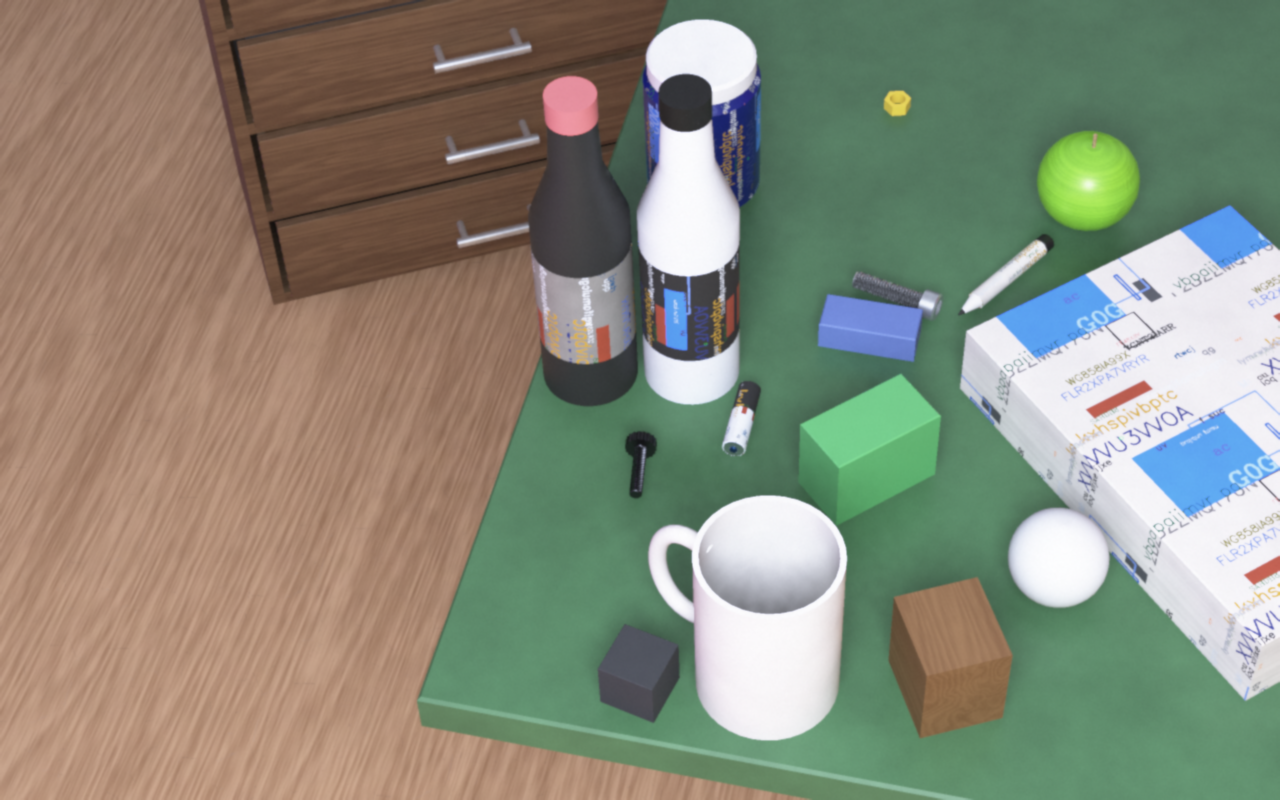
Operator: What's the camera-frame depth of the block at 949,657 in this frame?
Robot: 1.21 meters
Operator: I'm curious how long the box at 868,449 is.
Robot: 0.09 meters
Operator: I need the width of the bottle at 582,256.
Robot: 0.06 meters
